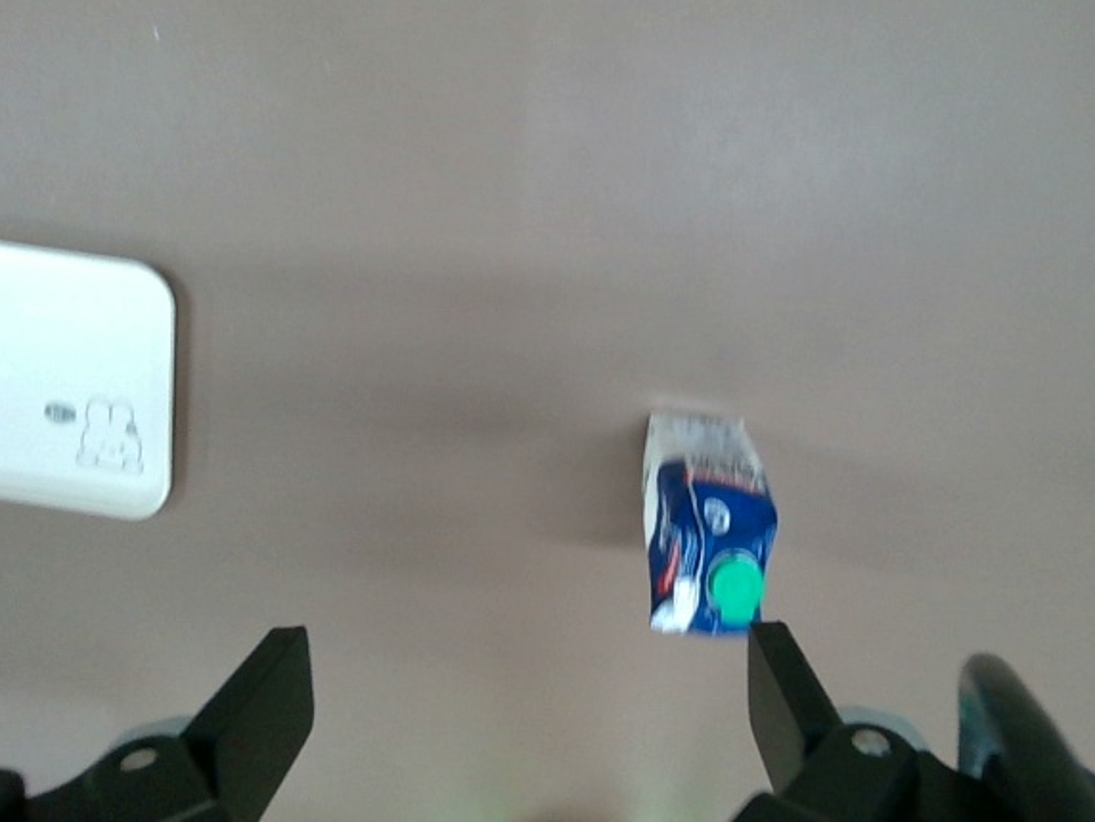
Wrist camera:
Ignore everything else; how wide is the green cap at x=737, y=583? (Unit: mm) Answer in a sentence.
Edge to edge, the green cap at x=737, y=583 spans 31 millimetres.

